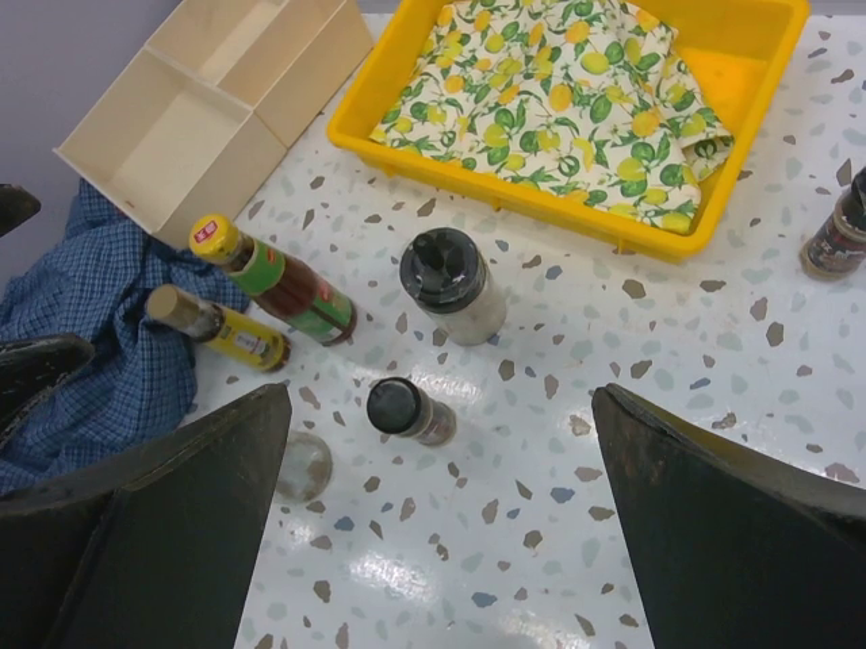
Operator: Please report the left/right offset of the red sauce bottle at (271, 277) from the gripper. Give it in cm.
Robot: left 12.9
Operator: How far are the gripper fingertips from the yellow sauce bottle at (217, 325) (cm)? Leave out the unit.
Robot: 34.5
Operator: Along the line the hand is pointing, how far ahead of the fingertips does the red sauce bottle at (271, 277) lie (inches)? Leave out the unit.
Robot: 8.1
